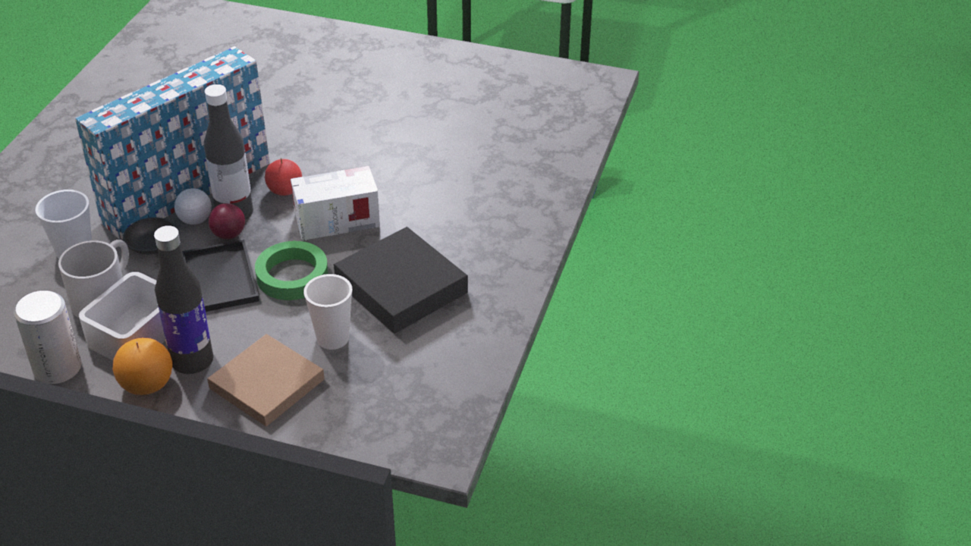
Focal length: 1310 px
Operator: For the log: distance between the mug at (91, 265) and the box at (335, 202) (metres)? Roughly is fine.
Robot: 0.4 meters
Operator: Distance of the can at (48, 337) from the lens (metres)? Roughly is fine.
Robot: 1.8 meters
Operator: How far is the box at (335, 202) from where the picture was taken (metres)? Roughly is fine.
Robot: 2.0 meters
